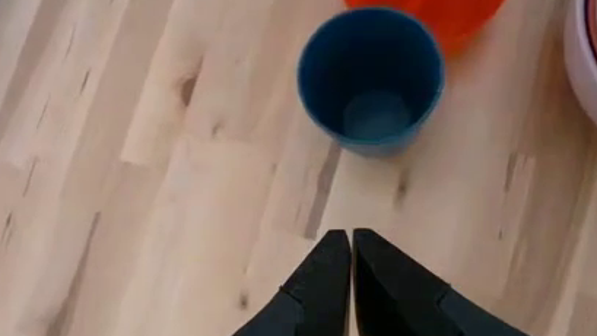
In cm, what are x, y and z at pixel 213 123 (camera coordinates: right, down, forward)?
(-6.7, -3.6, 38.0)

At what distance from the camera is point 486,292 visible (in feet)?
1.043

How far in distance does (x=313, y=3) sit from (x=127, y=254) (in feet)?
0.816

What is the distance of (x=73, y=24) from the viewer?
423 millimetres

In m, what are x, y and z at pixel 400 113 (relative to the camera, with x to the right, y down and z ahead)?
(0.076, -0.041, 0.349)

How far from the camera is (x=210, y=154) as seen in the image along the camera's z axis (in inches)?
14.80

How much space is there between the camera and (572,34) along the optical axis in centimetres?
26.0

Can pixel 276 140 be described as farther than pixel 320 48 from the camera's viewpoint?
Yes

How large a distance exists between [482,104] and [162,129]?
0.817 ft

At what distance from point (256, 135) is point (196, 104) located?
5.8 cm

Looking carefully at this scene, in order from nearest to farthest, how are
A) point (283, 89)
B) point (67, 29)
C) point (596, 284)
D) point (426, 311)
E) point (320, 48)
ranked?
1. point (426, 311)
2. point (320, 48)
3. point (596, 284)
4. point (283, 89)
5. point (67, 29)

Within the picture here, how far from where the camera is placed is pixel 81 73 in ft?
1.356

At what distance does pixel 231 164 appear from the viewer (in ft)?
1.217

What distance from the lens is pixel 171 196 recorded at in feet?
1.236

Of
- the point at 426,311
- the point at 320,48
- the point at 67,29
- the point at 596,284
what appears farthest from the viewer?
the point at 67,29

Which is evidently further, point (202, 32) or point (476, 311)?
point (202, 32)

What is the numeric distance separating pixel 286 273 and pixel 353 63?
6.21 inches

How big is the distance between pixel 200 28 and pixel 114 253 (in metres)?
0.196

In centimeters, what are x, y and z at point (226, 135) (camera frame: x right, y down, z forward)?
(-5.6, -2.6, 37.6)

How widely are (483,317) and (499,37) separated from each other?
0.328 meters

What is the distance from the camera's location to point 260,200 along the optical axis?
36.1cm

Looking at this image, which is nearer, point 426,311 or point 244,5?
point 426,311

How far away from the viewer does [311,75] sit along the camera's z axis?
27.4 centimetres
